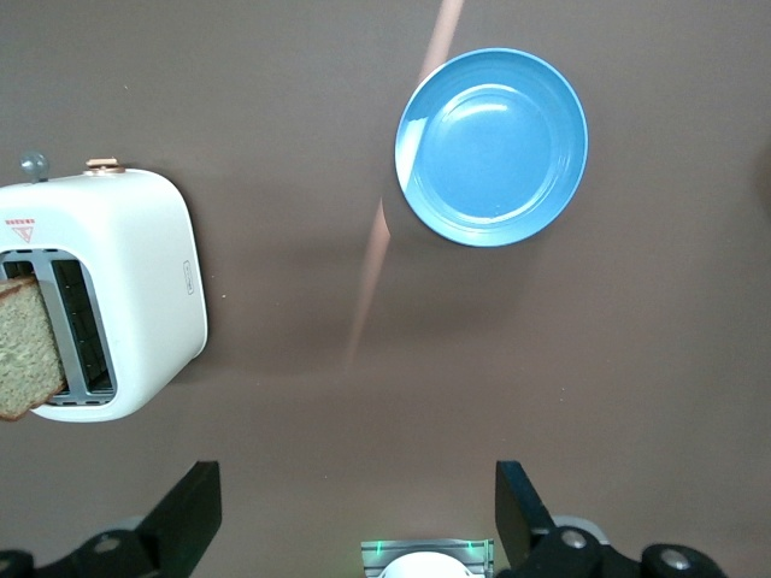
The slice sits 37.7 cm from the gripper's fingertips.
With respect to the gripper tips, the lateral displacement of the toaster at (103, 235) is 23.0 cm to the left.
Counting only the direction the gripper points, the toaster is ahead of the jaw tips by 23.0 cm.
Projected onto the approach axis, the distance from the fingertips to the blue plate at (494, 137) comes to 35.0 cm.
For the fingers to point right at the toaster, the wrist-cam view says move up.
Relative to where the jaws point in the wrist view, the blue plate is 19.9 cm up.
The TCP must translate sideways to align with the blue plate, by 12.1 cm to the right.
